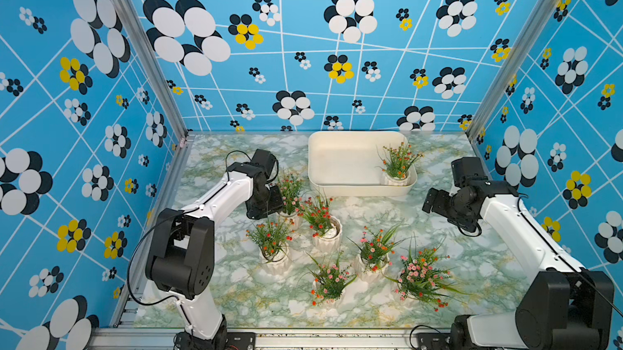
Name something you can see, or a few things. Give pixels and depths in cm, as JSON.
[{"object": "orange potted gypsophila", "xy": [397, 161], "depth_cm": 99.7}, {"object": "white plastic storage box", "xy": [348, 164], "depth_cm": 116.7}, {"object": "pink potted gypsophila large", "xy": [422, 277], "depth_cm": 71.4}, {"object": "pink potted gypsophila front", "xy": [330, 279], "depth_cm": 73.6}, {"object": "pink potted gypsophila", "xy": [373, 260], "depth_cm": 78.3}]
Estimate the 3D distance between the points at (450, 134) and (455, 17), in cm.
47.8
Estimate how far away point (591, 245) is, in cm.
74.3
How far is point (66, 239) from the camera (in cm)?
68.6
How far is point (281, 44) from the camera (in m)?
0.98
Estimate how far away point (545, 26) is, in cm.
88.4
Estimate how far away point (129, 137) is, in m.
0.92
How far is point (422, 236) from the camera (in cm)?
95.1
